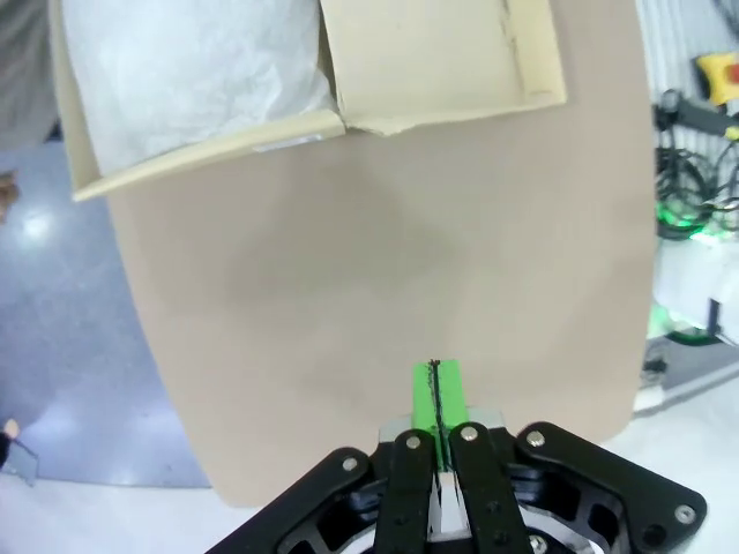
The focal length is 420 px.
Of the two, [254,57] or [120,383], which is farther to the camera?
[120,383]

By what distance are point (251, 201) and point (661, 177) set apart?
57.6 centimetres

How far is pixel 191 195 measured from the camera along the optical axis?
378 millimetres

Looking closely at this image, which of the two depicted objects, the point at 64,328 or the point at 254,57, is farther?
the point at 64,328

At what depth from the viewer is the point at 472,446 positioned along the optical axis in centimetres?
10.3

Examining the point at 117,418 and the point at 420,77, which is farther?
the point at 117,418

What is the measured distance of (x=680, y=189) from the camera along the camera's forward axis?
508 millimetres

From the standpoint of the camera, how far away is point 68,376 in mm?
1462

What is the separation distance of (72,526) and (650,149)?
3.06m

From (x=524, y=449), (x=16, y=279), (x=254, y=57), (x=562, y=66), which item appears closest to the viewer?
(x=524, y=449)

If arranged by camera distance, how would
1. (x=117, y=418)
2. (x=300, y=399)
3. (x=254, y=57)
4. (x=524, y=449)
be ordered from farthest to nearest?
(x=117, y=418) > (x=300, y=399) > (x=254, y=57) > (x=524, y=449)

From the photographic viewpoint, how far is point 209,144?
25.5 centimetres

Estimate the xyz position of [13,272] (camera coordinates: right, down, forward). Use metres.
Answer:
(-1.495, -0.044, 1.290)

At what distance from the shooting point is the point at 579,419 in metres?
0.50

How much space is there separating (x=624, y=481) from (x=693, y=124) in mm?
655

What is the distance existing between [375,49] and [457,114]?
0.07m

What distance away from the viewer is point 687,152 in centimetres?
49.9

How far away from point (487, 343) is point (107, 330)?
4.901 feet

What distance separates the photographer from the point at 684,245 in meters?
0.51

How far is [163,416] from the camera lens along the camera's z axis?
1539 millimetres

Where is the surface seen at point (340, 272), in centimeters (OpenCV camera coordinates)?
(-3.1, -1.0, 41.5)

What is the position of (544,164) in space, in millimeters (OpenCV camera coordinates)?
(176, -121, 390)

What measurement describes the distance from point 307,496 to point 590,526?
72 millimetres
